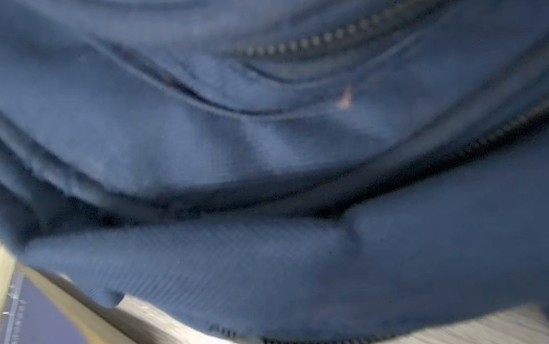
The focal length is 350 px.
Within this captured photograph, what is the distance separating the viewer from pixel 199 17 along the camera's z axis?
0.07m

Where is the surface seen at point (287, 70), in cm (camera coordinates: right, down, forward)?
(0.2, -1.8, 7.0)

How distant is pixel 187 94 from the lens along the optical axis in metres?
0.08

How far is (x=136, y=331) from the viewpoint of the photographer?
0.20 meters

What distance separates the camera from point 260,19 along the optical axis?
2.59 inches

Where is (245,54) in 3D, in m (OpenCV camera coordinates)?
(-0.006, -0.021, 0.070)

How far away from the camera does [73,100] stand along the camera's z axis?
3.33 inches

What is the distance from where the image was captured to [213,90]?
0.242 feet

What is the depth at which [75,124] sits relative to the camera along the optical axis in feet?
0.28

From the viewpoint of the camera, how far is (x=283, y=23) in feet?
0.22

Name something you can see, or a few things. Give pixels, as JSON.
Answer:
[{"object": "bag", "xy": [274, 106]}]
